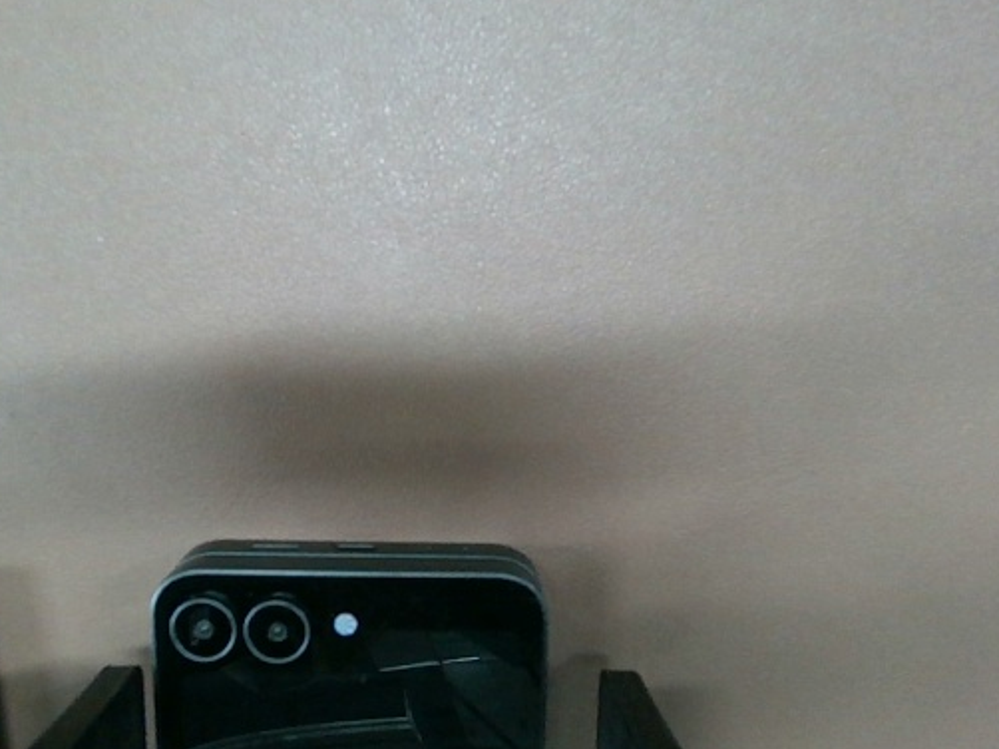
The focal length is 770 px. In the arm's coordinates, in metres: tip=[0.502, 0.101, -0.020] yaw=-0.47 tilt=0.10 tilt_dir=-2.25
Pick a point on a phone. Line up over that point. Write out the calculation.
Phone: at (351, 686)
Where the gripper would land: (373, 687)
Gap right in the image ≈ -0.001 m
Gap up in the image ≈ 0.014 m
Image right, in the arm's axes = (cos(yaw), sin(yaw)) = (cos(-0.47), sin(-0.47)) = (0.892, -0.453)
Image up, in the arm's axes = (-sin(yaw), cos(yaw)) = (0.453, 0.892)
Move = gap right × image right + gap up × image up = -0.001 × (0.892, -0.453) + 0.014 × (0.453, 0.892) = (0.005, 0.013) m
Goal = tip + move = (0.502, 0.101) + (0.005, 0.013) = (0.507, 0.114) m
Length of the move = √(0.005² + 0.013²) = 0.014 m
Lined up before moving (within 0.02 m)? 0.014 < 0.02, so yes
